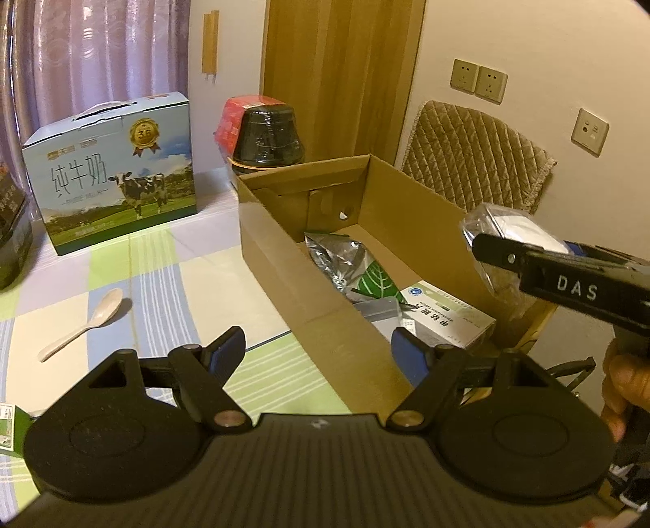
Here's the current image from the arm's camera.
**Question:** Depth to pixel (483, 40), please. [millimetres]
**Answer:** About 562 millimetres.

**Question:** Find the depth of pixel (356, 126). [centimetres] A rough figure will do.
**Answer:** Estimated at 80 centimetres.

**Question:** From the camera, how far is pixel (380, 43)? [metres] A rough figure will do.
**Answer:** It's about 0.66 metres away.

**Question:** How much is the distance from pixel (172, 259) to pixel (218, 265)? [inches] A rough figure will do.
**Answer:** About 3 inches.

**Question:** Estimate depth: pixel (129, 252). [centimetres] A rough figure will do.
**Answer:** It's about 40 centimetres away.

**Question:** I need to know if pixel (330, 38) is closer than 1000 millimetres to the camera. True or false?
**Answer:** True.

